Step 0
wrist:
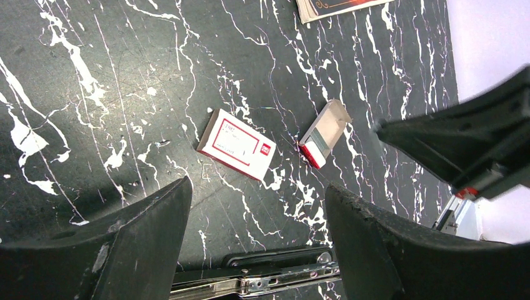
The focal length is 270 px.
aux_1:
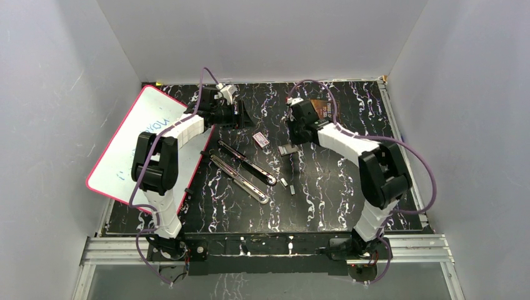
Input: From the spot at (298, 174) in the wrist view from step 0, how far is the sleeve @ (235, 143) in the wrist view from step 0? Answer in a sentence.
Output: The distance from the spot at (298, 174) in the wrist view from step 0 to the sleeve @ (235, 143) in the wrist view from step 0 is 96 millimetres.
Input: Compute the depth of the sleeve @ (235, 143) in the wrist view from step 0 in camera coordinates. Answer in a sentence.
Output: The scene depth at the sleeve @ (235, 143) in the wrist view from step 0 is 234 millimetres.
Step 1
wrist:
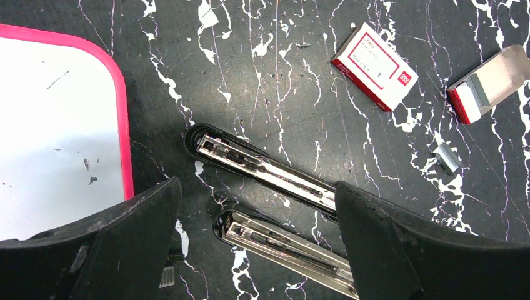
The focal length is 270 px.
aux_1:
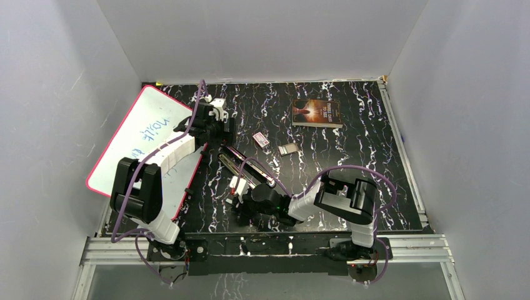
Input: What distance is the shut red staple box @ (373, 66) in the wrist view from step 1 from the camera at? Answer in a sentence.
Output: The camera is separated from the shut red staple box @ (373, 66) in the wrist view from step 1 by 225 millimetres.
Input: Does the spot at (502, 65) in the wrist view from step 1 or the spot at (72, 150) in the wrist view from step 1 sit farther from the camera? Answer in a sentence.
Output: Checking the spot at (502, 65) in the wrist view from step 1 against the spot at (72, 150) in the wrist view from step 1, the farther from the camera turns out to be the spot at (502, 65) in the wrist view from step 1.
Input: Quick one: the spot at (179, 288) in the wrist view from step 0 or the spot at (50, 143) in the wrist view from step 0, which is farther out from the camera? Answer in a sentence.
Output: In terms of distance to the camera, between the spot at (50, 143) in the wrist view from step 0 and the spot at (179, 288) in the wrist view from step 0 the larger belongs to the spot at (179, 288) in the wrist view from step 0.
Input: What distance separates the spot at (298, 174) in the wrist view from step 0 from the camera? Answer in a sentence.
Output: Seen from the camera, the spot at (298, 174) in the wrist view from step 0 lies at a depth of 299 millimetres.
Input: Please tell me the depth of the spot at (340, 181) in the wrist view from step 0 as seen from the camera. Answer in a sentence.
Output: The spot at (340, 181) in the wrist view from step 0 sits 346 millimetres from the camera.
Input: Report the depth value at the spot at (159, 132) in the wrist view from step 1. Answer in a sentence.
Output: Relative to the camera, the spot at (159, 132) in the wrist view from step 1 sits at a depth of 212 millimetres.
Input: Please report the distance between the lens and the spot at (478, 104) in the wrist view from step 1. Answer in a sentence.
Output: The camera sees the spot at (478, 104) in the wrist view from step 1 at a depth of 248 millimetres.
